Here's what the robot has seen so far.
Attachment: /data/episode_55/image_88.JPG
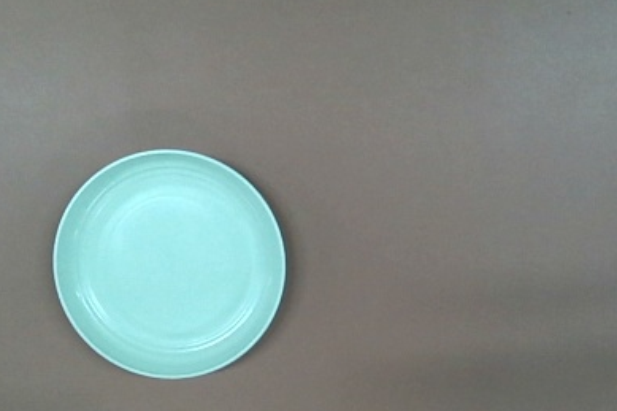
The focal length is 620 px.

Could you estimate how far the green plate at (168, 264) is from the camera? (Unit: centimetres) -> 54.4 cm.
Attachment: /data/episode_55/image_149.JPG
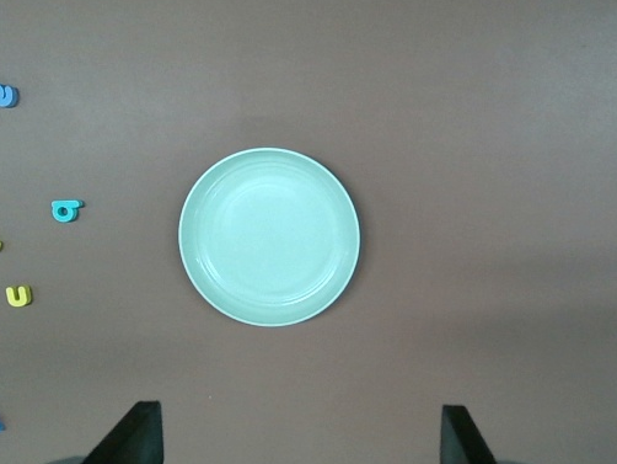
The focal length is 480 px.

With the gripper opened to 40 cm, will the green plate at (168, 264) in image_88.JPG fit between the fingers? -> Yes.
